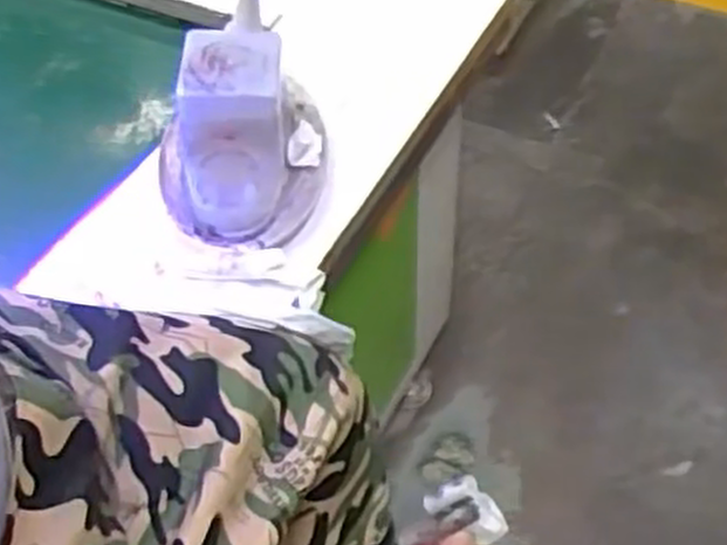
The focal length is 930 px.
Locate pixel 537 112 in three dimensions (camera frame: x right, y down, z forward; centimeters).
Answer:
(41.5, -38.0, 218.5)

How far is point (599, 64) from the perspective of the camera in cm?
223.6

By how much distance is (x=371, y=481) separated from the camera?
0.794 metres

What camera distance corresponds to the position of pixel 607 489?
61.48 inches

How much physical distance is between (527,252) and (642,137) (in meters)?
0.439

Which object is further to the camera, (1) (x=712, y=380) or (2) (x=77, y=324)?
(1) (x=712, y=380)

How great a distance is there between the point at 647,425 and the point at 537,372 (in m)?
0.214

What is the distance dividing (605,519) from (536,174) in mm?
798

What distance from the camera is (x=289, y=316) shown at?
2.808ft

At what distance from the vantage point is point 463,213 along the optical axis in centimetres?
199.5

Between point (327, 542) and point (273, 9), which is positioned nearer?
point (327, 542)

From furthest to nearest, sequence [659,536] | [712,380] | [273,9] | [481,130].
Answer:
[481,130]
[712,380]
[659,536]
[273,9]

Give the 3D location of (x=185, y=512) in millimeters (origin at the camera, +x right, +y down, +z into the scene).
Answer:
(-119, 161, 626)

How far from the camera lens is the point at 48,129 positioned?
45.28 inches

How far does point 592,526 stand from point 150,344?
41.13 inches

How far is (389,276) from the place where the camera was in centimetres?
139.2

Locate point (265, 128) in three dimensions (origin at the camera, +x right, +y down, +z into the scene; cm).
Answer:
(-9.7, -14.3, 91.7)

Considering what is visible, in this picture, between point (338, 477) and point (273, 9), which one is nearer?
point (338, 477)

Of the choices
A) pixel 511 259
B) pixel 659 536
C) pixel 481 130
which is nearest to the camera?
pixel 659 536

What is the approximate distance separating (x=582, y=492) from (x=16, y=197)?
102.1 centimetres

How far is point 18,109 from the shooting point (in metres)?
1.180

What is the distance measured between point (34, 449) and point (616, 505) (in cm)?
121.1

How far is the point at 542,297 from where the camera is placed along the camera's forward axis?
1.814 meters
